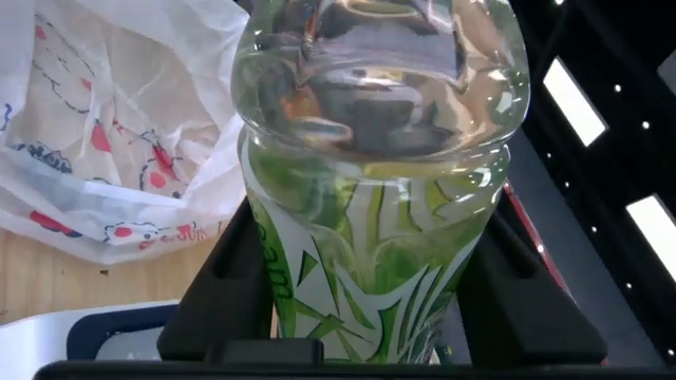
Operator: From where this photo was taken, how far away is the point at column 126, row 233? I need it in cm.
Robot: Measured from the camera, the point at column 126, row 233 is 24.7 cm away.
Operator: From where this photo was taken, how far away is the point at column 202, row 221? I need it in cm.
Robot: Measured from the camera, the point at column 202, row 221 is 29.9 cm away.
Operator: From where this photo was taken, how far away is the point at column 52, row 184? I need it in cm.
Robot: Measured from the camera, the point at column 52, row 184 is 22.3 cm away.
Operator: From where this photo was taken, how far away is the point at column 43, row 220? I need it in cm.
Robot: Measured from the camera, the point at column 43, row 220 is 20.3 cm away.
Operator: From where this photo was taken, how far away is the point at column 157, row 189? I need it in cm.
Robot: Measured from the camera, the point at column 157, row 189 is 33.3 cm away.
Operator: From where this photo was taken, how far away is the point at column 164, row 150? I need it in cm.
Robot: Measured from the camera, the point at column 164, row 150 is 36.6 cm away.
